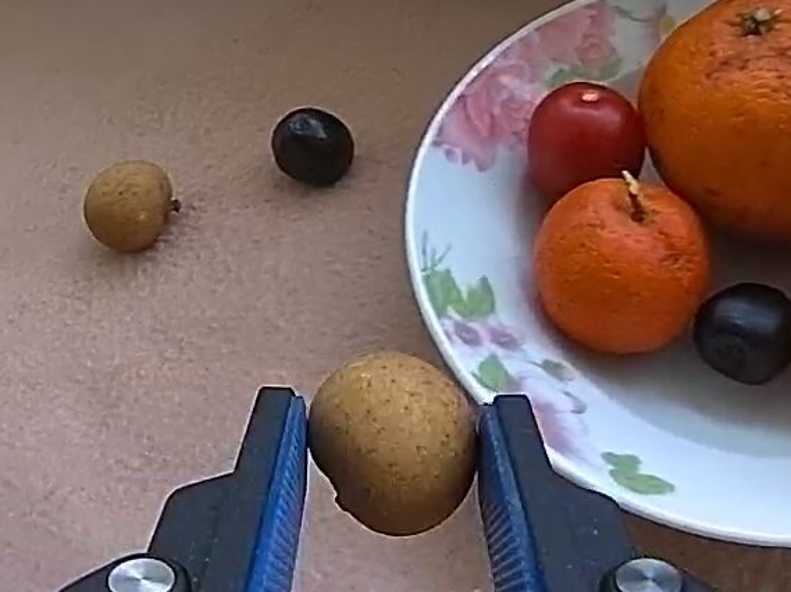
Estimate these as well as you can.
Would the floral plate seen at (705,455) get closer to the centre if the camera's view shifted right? Yes
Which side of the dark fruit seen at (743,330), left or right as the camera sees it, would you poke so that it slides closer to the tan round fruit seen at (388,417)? Right
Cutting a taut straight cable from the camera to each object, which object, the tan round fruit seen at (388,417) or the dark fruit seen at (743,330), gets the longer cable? The dark fruit
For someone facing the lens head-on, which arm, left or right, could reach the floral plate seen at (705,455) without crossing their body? Left
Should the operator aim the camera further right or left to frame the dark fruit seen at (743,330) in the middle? Right
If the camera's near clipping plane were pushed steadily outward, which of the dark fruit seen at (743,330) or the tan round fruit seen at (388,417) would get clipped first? The tan round fruit
